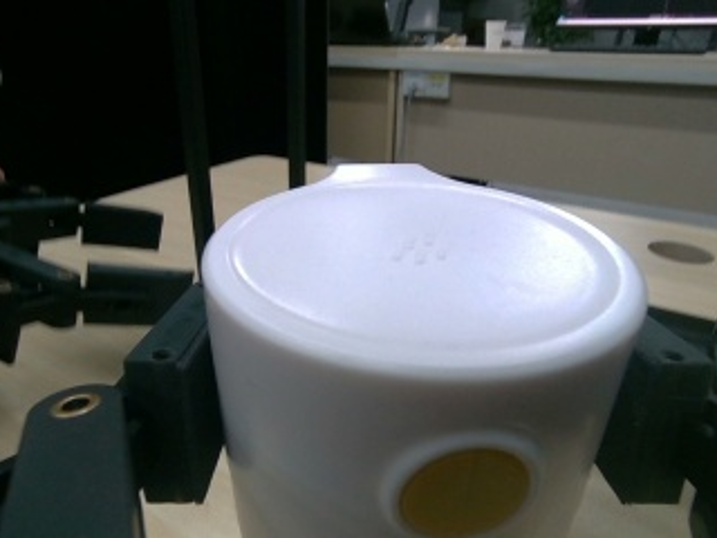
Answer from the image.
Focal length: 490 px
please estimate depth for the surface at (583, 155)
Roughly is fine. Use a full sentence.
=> The surface at (583, 155) has a depth from the camera of 1.5 metres.
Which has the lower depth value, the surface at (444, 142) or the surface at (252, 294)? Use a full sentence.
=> In this photo, of the surface at (444, 142) and the surface at (252, 294), the one closer to the camera is the surface at (252, 294).
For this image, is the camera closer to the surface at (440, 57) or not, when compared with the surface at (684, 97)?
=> no
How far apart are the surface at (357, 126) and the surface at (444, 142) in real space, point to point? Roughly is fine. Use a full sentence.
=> The surface at (357, 126) and the surface at (444, 142) sit about 0.4 metres from each other.
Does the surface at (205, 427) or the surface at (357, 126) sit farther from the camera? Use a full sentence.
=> Depth comparison of the surface at (205, 427) and the surface at (357, 126): the farther is the surface at (357, 126).
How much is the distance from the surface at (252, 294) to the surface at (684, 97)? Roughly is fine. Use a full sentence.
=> The Euclidean distance from the surface at (252, 294) to the surface at (684, 97) measures 1.6 metres.
